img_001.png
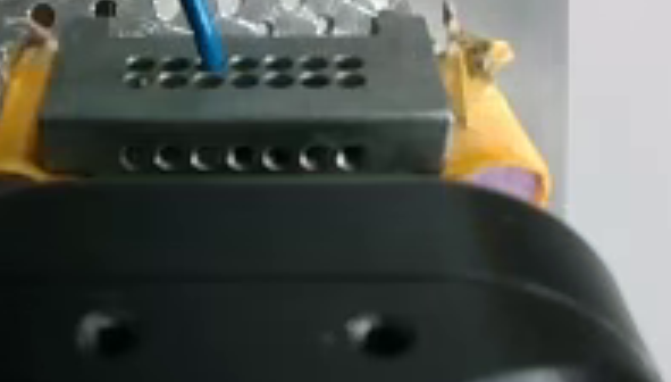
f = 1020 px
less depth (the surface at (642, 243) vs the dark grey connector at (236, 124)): The dark grey connector at (236, 124)
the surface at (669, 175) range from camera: 378 mm
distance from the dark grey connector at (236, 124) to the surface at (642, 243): 289 mm
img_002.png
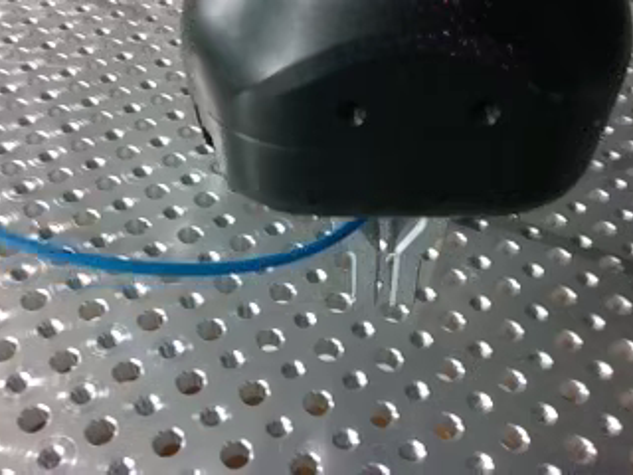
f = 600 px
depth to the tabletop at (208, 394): 185 mm
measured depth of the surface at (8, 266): 215 mm
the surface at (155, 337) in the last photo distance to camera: 198 mm
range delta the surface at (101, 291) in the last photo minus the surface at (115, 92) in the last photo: -81 mm
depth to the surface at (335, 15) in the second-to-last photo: 344 mm
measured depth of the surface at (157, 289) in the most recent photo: 211 mm
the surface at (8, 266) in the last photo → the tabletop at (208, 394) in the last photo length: 89 mm
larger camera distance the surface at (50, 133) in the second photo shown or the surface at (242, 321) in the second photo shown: The surface at (50, 133) in the second photo shown
